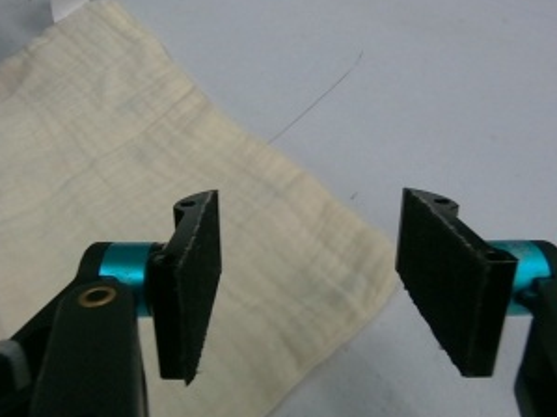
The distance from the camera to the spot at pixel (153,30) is 282 millimetres.
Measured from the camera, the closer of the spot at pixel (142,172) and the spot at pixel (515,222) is the spot at pixel (515,222).
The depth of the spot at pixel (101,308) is 64 millimetres.
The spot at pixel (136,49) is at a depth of 273 millimetres.
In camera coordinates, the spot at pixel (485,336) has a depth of 74 millimetres.
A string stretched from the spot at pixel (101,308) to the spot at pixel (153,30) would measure 267 millimetres.
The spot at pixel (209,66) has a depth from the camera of 253 millimetres.
